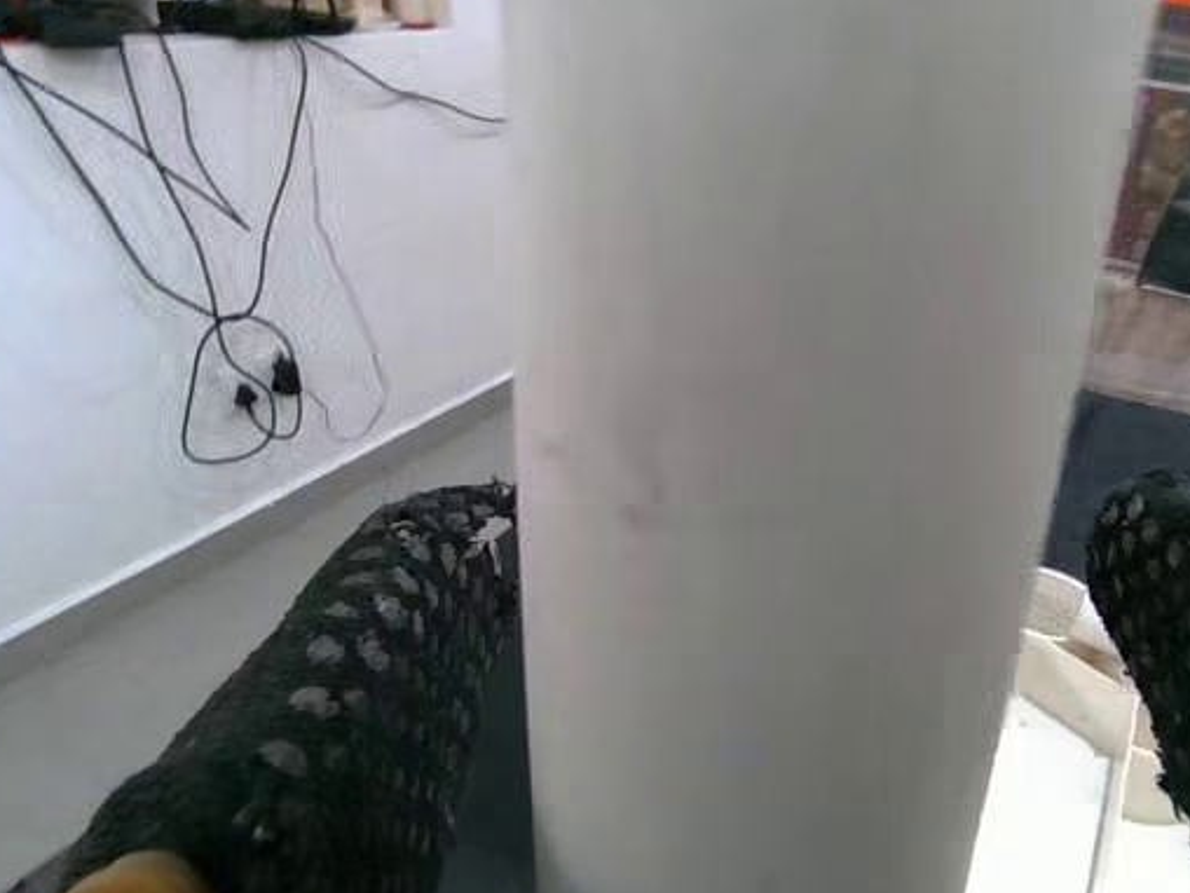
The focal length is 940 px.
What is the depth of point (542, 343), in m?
0.064
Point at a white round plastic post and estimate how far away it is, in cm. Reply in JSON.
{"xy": [821, 132], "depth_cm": 5.5}
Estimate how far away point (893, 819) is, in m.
0.070
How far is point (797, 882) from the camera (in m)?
0.068
